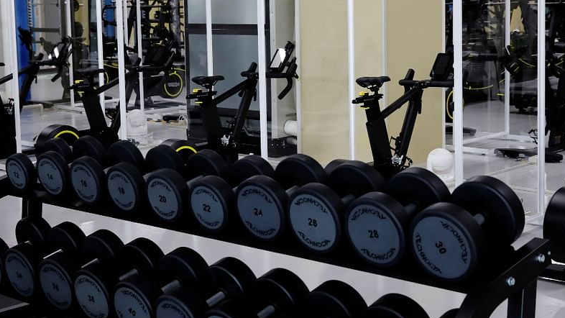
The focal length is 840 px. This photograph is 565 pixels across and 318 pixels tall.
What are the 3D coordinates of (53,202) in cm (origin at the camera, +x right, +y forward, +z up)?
(-87, 318, -17)

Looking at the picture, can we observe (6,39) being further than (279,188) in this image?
Yes

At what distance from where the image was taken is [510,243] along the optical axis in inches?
86.7

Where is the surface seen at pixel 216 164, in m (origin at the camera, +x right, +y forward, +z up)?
(-0.23, 2.93, -0.02)

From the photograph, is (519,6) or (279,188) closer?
(279,188)

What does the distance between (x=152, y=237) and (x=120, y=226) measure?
31cm

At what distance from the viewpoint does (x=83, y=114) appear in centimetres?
882

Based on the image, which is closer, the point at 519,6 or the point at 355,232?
the point at 355,232

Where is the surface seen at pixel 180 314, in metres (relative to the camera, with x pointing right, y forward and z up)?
(-0.33, 2.69, -0.50)

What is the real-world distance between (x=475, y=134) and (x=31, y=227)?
10.6 ft

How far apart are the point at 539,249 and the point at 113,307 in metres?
1.47

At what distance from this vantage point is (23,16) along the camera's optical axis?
23.3 feet

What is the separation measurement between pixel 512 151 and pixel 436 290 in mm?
2064

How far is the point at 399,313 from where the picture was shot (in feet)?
7.92

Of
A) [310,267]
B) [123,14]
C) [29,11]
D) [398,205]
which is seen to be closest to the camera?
[398,205]

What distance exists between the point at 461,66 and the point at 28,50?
4237mm

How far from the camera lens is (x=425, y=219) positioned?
2.13 metres

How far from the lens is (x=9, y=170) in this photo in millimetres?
3311

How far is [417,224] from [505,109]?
349 centimetres

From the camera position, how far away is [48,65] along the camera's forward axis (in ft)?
24.4

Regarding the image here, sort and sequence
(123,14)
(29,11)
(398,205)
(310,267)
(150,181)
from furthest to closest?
1. (123,14)
2. (29,11)
3. (310,267)
4. (150,181)
5. (398,205)

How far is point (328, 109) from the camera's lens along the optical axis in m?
6.26

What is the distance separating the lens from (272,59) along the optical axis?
6.48 metres
